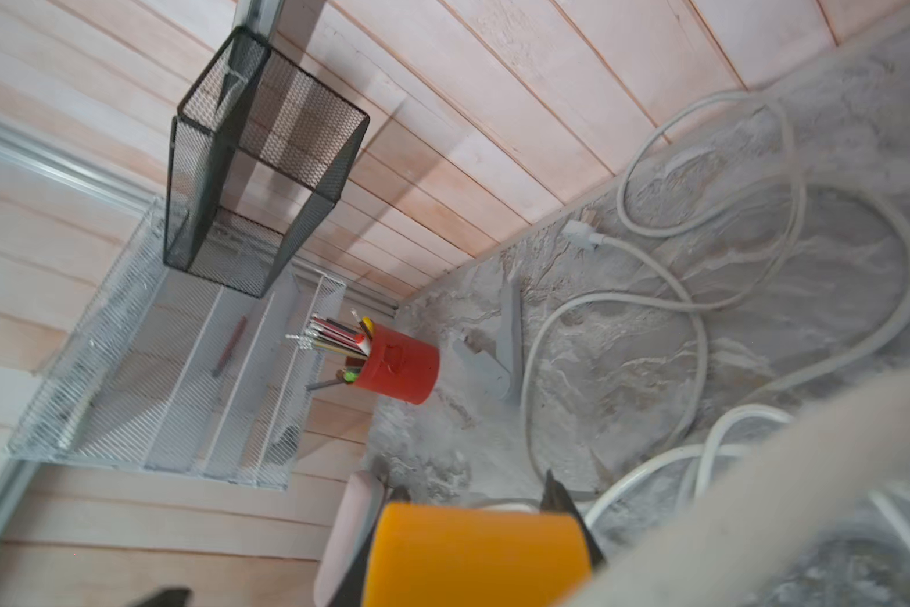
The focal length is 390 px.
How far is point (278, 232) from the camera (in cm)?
67.2
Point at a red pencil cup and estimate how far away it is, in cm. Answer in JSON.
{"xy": [398, 374], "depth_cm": 56.6}
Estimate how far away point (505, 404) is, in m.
0.460
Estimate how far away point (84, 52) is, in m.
0.446
